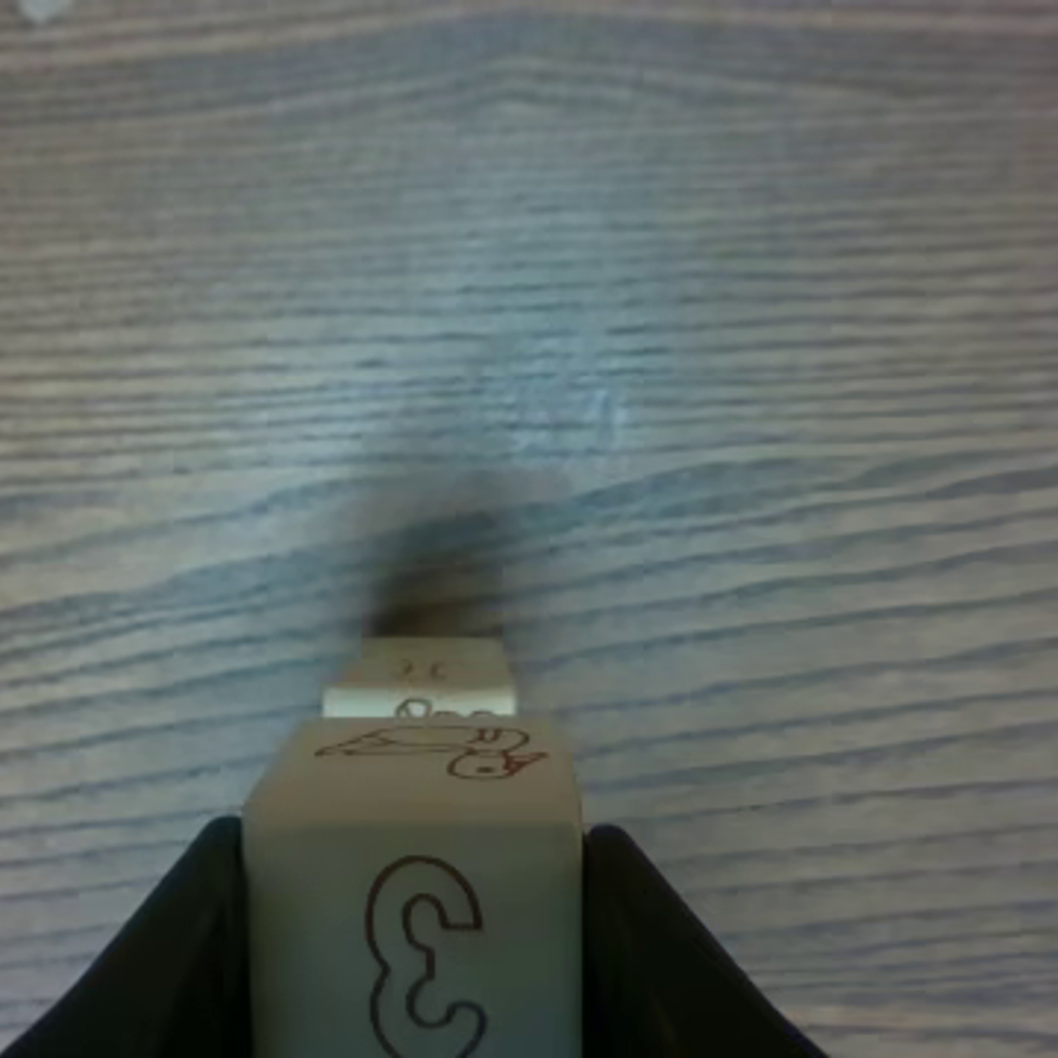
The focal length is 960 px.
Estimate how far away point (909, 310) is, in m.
0.208
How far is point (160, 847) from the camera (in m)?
0.210
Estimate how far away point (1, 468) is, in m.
0.210
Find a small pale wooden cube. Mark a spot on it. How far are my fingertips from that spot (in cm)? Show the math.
Where the fingertips would meet: at (445, 875), depth ≈ 9.5 cm
Small pale wooden cube: at (412, 812), depth ≈ 8.1 cm
Forward = object depth - fingertip depth = 8.1 - 9.5 = -1.4 cm
Right of the fingertips ≈ -0.3 cm
Down from the fingertips ≈ -1.0 cm
Distance = √(forward² + right² + down²) = √((-1.4)² + (-0.3)² + (-1.0)²) = 1.7 cm
